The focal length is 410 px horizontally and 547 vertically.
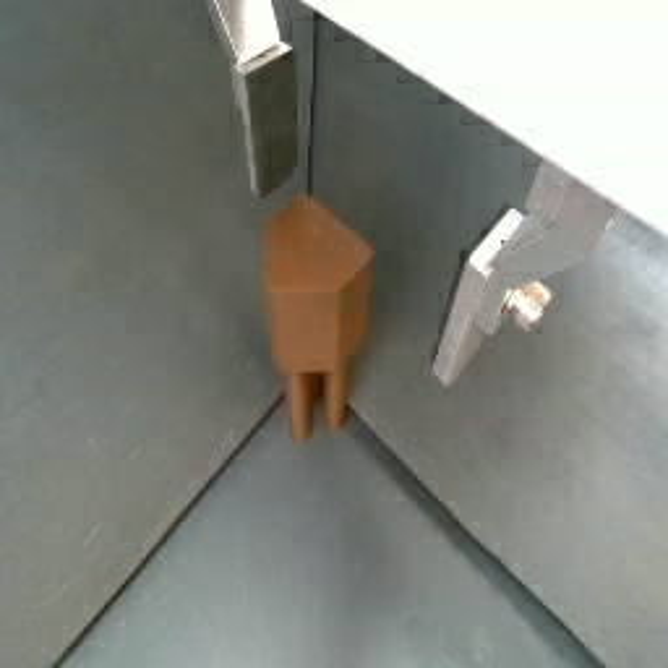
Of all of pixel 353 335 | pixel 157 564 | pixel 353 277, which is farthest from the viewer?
pixel 157 564

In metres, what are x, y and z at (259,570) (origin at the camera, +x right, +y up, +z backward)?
(-0.032, -0.085, -0.198)

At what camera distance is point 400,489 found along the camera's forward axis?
0.712ft

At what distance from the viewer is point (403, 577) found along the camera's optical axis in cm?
19.7

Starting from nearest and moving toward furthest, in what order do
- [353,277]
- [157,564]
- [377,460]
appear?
[353,277], [157,564], [377,460]

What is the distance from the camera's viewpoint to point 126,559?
0.188 metres

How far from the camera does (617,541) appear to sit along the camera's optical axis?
0.170 m

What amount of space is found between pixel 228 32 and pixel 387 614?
0.617ft

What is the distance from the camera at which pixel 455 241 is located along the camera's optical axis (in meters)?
0.201

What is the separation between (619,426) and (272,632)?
0.166m

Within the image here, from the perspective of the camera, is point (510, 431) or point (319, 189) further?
point (319, 189)

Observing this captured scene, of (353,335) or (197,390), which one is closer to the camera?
(353,335)

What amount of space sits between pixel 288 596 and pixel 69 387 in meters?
0.121

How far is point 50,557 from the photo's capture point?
6.75 inches

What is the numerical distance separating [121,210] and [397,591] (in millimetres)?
186

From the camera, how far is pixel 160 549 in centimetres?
20.2

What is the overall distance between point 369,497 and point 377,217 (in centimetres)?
11.2

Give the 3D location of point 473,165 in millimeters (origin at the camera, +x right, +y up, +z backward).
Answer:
(72, 63, -198)

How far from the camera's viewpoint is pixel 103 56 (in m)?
0.179

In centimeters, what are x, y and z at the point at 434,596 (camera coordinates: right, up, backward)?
(5.2, -9.3, -19.4)

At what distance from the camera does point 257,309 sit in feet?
0.729

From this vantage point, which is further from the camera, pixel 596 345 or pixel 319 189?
pixel 319 189

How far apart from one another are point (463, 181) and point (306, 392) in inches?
4.33
